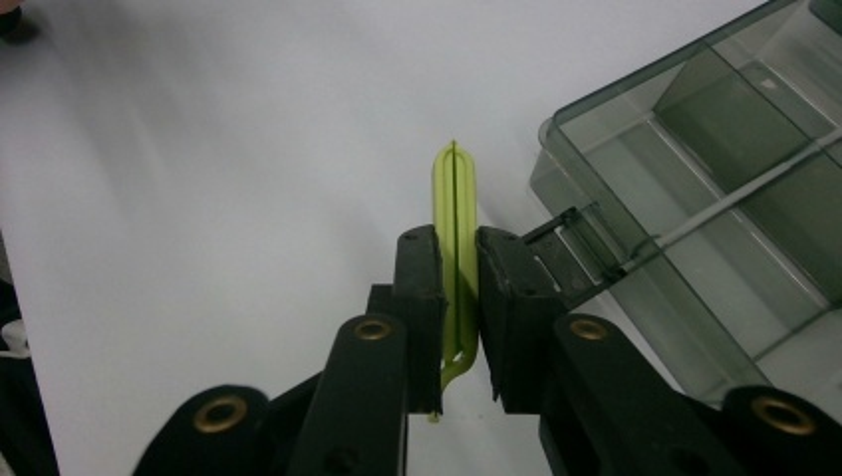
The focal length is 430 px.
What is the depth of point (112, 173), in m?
0.18
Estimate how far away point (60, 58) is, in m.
0.20
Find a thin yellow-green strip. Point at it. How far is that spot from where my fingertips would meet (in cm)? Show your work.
Where the fingertips would meet: at (454, 262), depth ≈ 11.2 cm
Thin yellow-green strip: at (455, 229), depth ≈ 8.9 cm
Ahead = object depth - fingertip depth = 8.9 - 11.2 = -2.3 cm
Right of the fingertips ≈ -0.2 cm
Down from the fingertips ≈ -0.8 cm
Distance = sqrt(ahead^2 + right^2 + down^2) = sqrt((-2.3)^2 + (-0.2)^2 + (-0.8)^2) = 2.4 cm
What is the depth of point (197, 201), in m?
0.17
